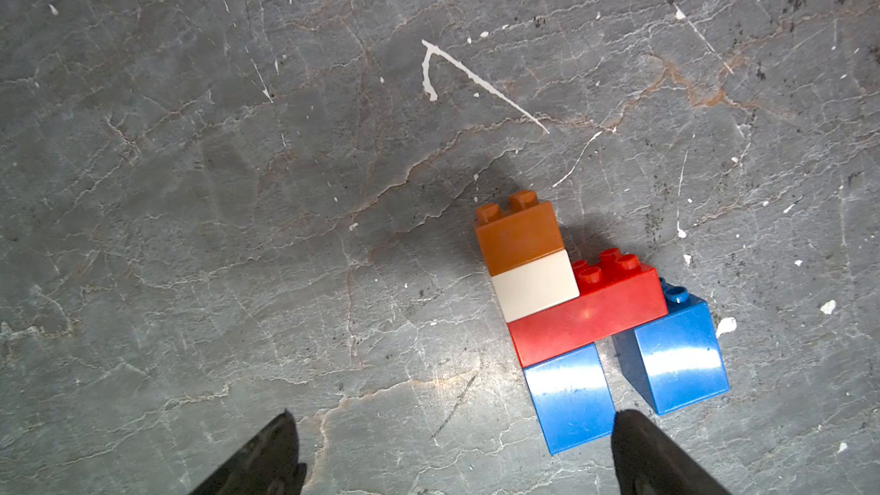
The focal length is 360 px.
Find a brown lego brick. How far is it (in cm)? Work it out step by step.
Pixel: (519, 233)
Endpoints: (479, 243), (555, 216)
Apparent span = √((555 - 479)² + (243 - 216)²) = 81 px
Real span ≈ 3.1 cm
Depth = focal length × real span / apparent span = 360 × 3.1 / 81 = 13.8 cm
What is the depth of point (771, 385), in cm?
18.0
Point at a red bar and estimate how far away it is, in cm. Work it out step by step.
Pixel: (622, 300)
Endpoints: (509, 330), (657, 274)
Apparent span = √((657 - 509)² + (330 - 274)²) = 158 px
Real span ≈ 6.2 cm
Depth = focal length × real span / apparent span = 360 × 6.2 / 158 = 14.1 cm
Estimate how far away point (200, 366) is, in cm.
17.7
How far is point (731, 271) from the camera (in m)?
0.173
